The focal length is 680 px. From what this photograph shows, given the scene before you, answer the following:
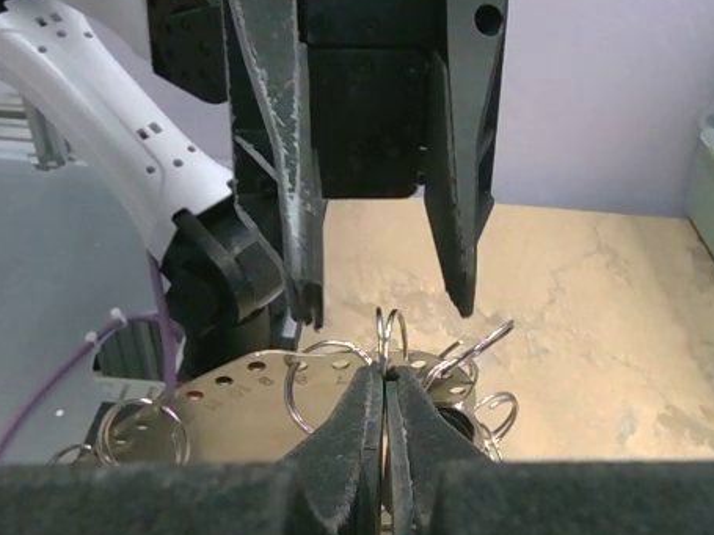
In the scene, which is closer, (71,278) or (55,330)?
(55,330)

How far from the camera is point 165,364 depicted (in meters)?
0.529

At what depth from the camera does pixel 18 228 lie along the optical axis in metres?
0.660

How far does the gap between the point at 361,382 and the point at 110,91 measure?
39.5cm

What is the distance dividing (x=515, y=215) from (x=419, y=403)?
2.081 feet

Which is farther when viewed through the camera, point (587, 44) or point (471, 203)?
point (587, 44)

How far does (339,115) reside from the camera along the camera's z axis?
21.7 cm

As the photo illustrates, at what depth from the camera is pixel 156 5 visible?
0.333 m

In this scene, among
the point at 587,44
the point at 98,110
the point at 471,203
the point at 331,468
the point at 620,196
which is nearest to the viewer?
the point at 331,468

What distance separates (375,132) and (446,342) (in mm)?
375

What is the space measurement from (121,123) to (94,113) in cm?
1.8

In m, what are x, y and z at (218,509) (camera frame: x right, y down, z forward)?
(-0.007, 0.012, 0.035)

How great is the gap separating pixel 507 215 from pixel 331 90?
1.749ft

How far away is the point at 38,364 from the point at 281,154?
44.2 cm

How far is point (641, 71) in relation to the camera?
0.657m

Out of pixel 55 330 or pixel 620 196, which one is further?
pixel 620 196

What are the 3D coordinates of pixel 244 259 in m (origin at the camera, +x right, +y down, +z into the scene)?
(-0.071, -0.005, 0.435)

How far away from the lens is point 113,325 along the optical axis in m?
0.561

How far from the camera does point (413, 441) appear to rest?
0.093m

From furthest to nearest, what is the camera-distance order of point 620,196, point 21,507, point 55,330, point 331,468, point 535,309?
point 620,196
point 535,309
point 55,330
point 331,468
point 21,507

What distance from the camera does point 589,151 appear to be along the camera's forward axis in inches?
28.14

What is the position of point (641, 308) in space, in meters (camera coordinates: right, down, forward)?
(0.260, 0.037, 0.612)

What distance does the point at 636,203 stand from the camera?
74.7 centimetres
